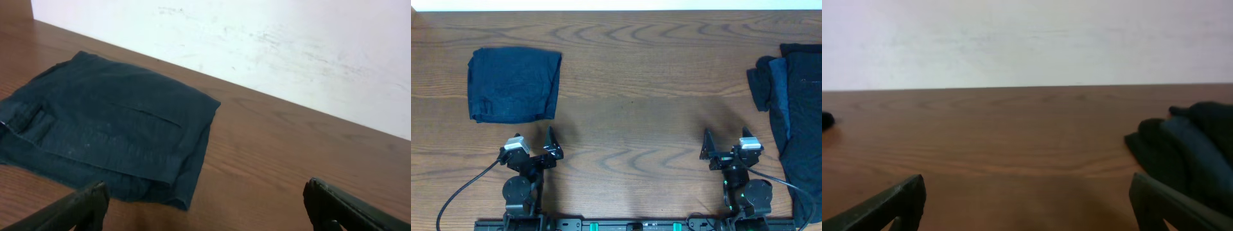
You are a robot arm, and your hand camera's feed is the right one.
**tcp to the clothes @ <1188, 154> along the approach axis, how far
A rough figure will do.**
0.19 metres.

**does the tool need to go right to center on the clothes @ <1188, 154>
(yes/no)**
Yes.

